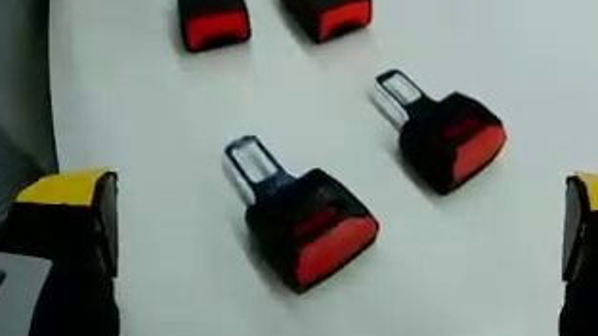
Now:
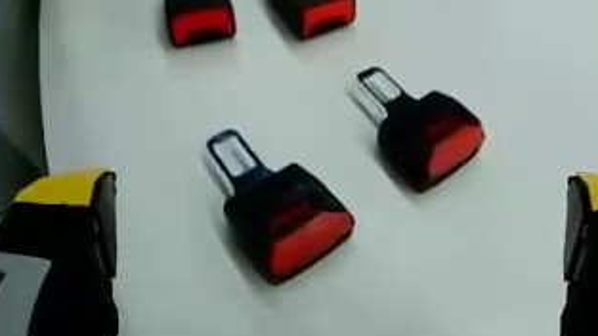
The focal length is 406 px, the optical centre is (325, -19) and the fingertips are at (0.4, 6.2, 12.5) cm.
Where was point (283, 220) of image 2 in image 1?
[307, 226]
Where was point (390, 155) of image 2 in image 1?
[412, 158]
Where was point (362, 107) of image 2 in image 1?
[382, 110]
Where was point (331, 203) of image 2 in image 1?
[356, 208]
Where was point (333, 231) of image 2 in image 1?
[358, 237]
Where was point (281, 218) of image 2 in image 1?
[306, 225]
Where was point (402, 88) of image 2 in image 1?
[422, 90]
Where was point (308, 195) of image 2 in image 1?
[332, 201]
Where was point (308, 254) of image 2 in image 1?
[333, 261]
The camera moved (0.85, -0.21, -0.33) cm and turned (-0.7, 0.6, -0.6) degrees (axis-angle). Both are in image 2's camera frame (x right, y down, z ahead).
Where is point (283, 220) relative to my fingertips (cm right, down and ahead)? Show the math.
Match in image 1: (307, 226)
Lens distortion: too large to triangulate
Depth ≈ 16.1 cm
Right of the camera ≈ -1.9 cm
Down from the camera ≈ 10.9 cm
From the fingertips = (right, down, depth) − fingertips = (-1.9, 10.9, 16.1) − (0.4, 6.2, 12.5) = (-2.3, 4.7, 3.6) cm
Between the fingers? no
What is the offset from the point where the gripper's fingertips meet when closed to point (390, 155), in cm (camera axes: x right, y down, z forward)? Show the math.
Match in image 1: (412, 158)
Lens distortion: too large to triangulate
Depth ≈ 21.7 cm
Right of the camera ≈ 3.8 cm
Down from the camera ≈ 10.0 cm
From the fingertips = (right, down, depth) − fingertips = (3.8, 10.0, 21.7) − (0.4, 6.2, 12.5) = (3.4, 3.8, 9.2) cm
Between the fingers? no
